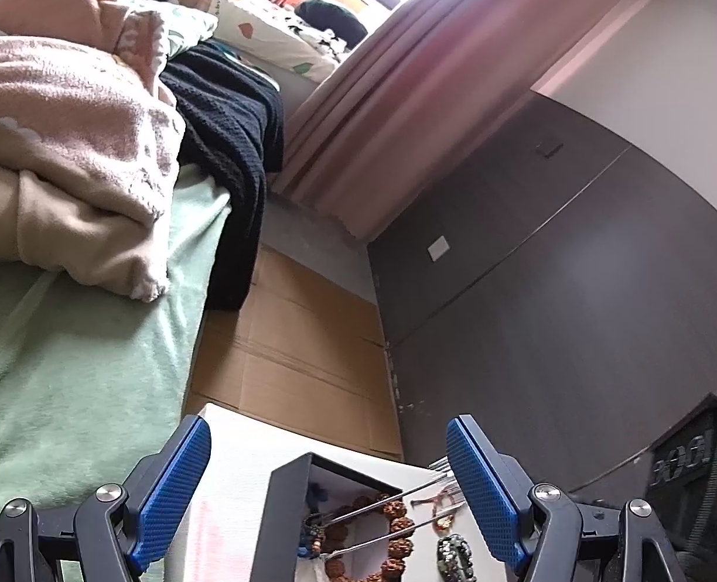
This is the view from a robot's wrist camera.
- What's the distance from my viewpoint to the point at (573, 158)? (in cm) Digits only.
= 103.7
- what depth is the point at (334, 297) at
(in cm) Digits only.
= 136.8
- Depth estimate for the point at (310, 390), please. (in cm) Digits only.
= 98.0
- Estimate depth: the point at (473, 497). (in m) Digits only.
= 0.089
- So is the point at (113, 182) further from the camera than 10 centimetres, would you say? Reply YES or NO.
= YES
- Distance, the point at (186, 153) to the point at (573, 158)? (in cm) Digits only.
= 118.3
